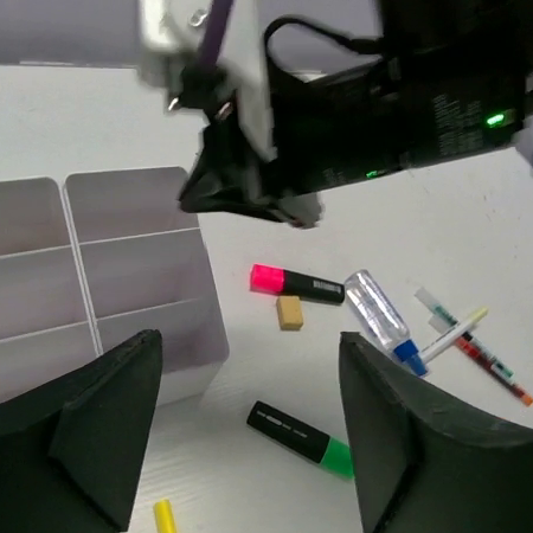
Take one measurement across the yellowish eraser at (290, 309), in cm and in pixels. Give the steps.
True span ≈ 3.5 cm
Edge pixels: (290, 296), (290, 329)
Span in pixels = 329 − 296 = 33 px
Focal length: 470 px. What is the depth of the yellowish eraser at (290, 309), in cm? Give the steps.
Distance = focal length × true span / span in pixels = 470 × 3.5 / 33 = 49.8 cm
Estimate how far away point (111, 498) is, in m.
0.106
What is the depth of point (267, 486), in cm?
38.9
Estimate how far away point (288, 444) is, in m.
0.404
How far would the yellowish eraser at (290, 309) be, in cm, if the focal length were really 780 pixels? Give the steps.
Distance = focal length × true span / span in pixels = 780 × 3.5 / 33 = 82.7 cm
